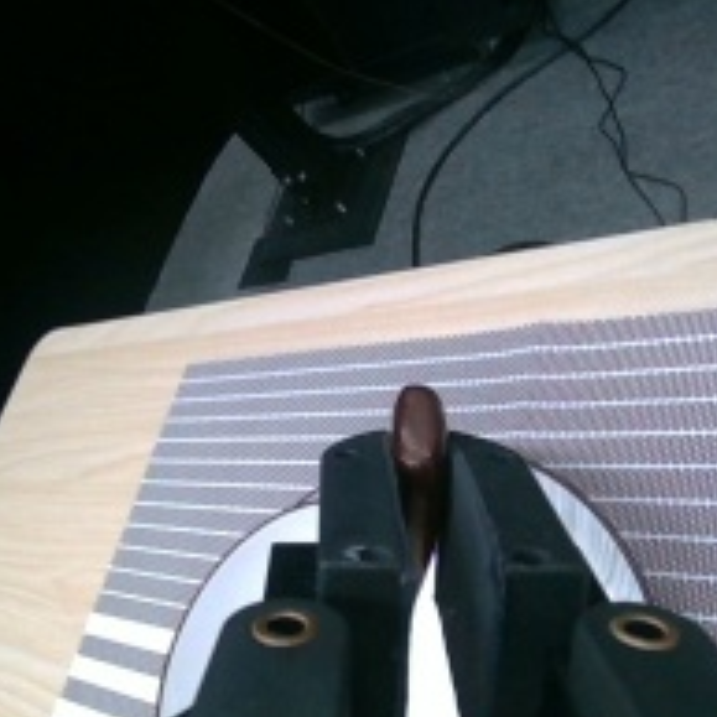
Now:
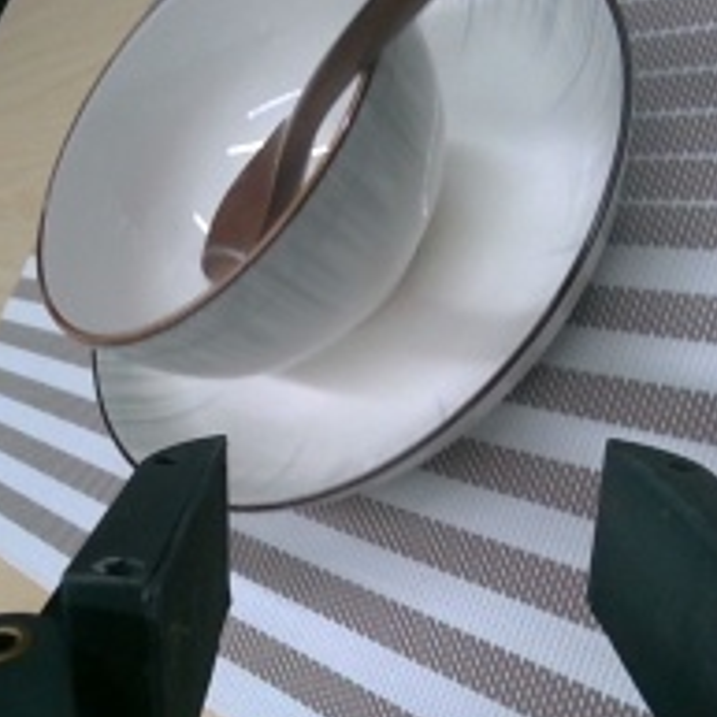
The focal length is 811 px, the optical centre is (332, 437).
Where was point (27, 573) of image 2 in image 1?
out of view
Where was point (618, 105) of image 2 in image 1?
hidden
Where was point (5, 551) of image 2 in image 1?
out of view
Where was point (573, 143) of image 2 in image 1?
hidden
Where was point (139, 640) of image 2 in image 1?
on the gripper
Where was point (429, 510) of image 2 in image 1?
out of view
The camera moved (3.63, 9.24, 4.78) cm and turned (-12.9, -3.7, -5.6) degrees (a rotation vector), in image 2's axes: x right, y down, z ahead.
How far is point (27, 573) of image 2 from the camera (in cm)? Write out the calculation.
In image 1: out of view, so can't triangulate
Depth ≈ 30.7 cm
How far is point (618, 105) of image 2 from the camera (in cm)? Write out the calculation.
In image 1: hidden, so can't triangulate
Depth ≈ 17.6 cm
